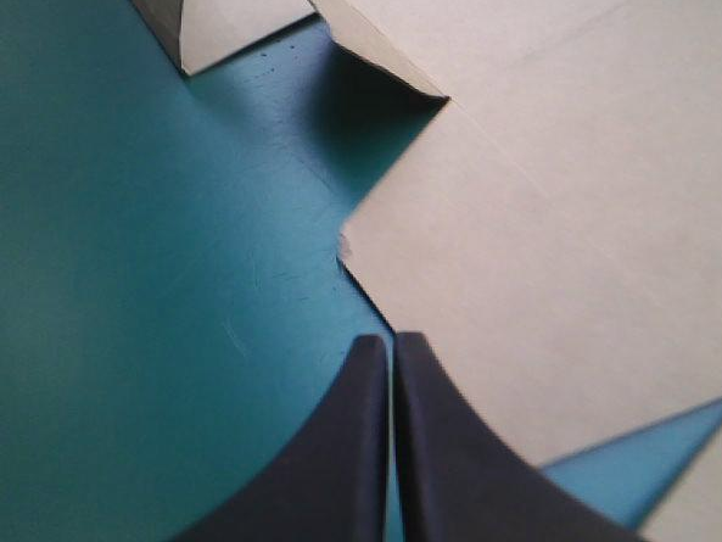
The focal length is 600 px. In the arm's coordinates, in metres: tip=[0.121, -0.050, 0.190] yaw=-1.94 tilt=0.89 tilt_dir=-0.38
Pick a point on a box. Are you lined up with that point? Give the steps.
Box: pixel (572, 251)
Where the gripper would land if lowered straight down: (387, 471)
Error right in the picture ≈ 0.085 m
Error up in the picture ≈ 0.090 m
Picture right, in the arm's axes = (cos(yaw), sin(yaw)) = (cos(-1.94), sin(-1.94)) = (-0.361, -0.933)
Picture up, in the arm's axes = (-sin(yaw), cos(yaw)) = (0.933, -0.361)
Move = error right × picture right + error up × picture up = 0.085 × (-0.361, -0.933) + 0.090 × (0.933, -0.361) = (0.053, -0.112) m
New position = tip + move = (0.121, -0.050) + (0.053, -0.112) = (0.174, -0.162) m
Length of the move = √(0.053² + (-0.112)²) = 0.124 m
Lined up (within 0.02 m)? 0.124 ≥ 0.02, so no
